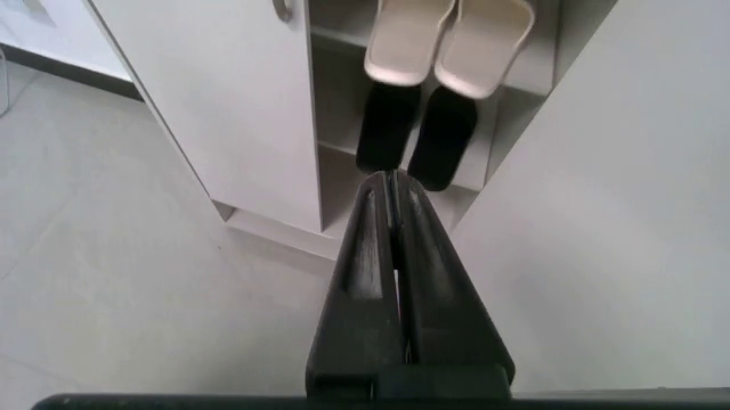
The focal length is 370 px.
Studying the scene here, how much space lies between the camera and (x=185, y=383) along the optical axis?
53.0 centimetres

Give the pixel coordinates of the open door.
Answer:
(617, 228)
